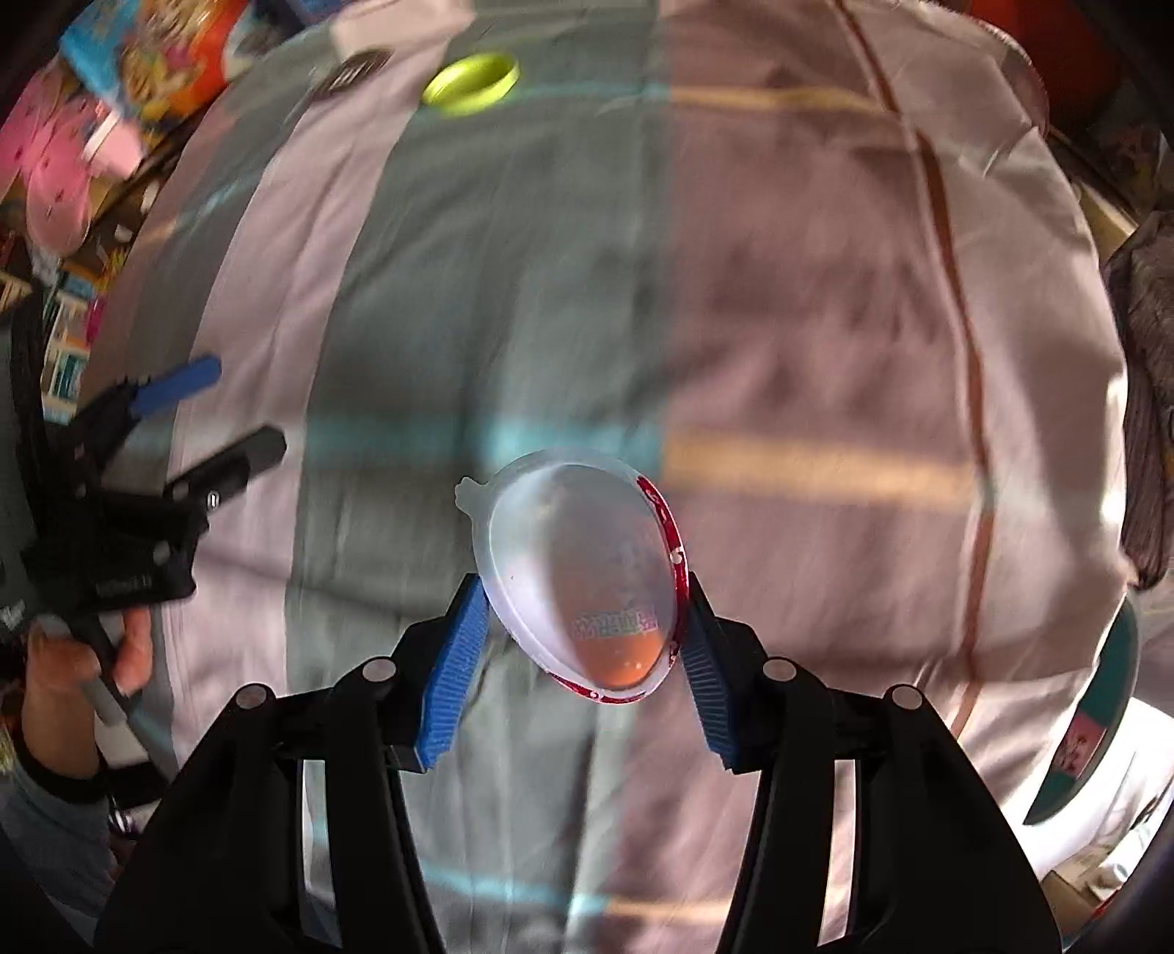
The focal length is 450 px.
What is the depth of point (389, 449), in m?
0.168
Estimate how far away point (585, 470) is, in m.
0.109
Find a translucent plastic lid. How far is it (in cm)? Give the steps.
Position in the image: (579, 573)
Edge pixels: (492, 608), (681, 545)
Apparent size = √((681 - 492)² + (608 - 545)²) = 199 px
Real size ≈ 5.1 cm
Distance = focal length · real size / apparent size = 450 · 5.1 / 199 = 11.5 cm
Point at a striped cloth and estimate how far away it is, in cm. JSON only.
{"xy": [807, 330], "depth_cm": 15.2}
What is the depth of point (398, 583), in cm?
16.0
